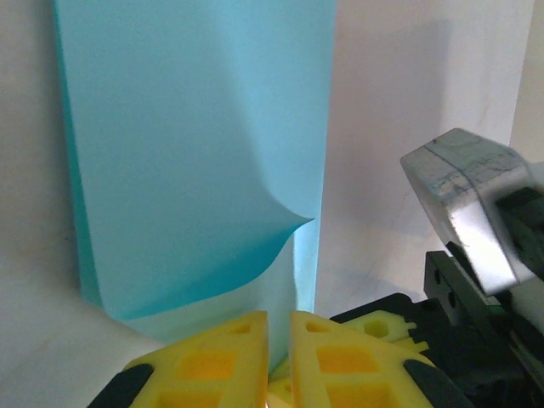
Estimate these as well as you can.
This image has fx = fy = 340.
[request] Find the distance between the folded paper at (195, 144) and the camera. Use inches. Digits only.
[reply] 3.7
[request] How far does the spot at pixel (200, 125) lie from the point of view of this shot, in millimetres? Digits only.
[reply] 94
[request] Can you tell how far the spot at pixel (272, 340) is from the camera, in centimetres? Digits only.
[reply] 13.4
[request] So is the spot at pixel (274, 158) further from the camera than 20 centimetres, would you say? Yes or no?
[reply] no
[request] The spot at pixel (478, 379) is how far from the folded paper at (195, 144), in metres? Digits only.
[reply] 0.107
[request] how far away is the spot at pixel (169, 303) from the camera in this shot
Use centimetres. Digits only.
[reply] 9.5
